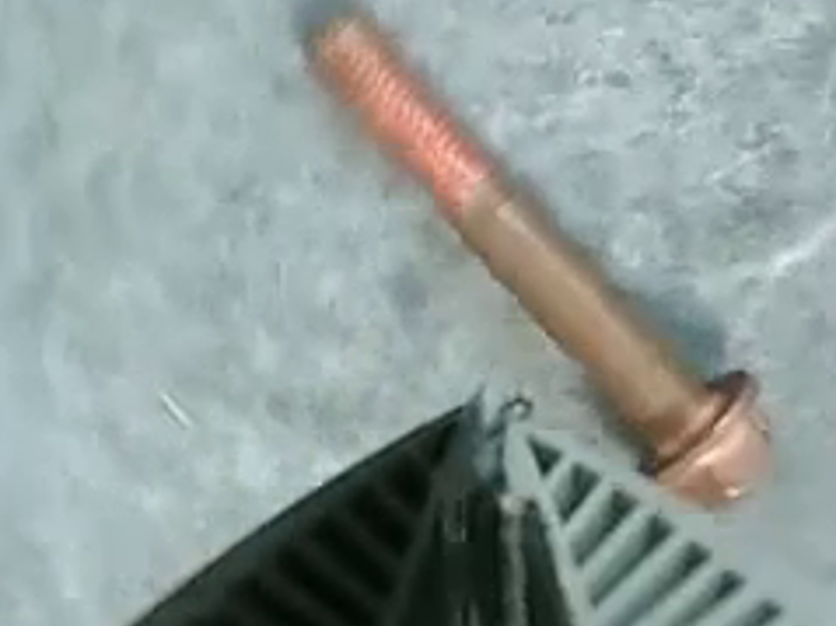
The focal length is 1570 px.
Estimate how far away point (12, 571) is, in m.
0.198
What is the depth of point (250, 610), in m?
0.103
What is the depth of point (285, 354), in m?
0.199
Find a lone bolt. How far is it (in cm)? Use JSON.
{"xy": [533, 267], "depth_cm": 19.7}
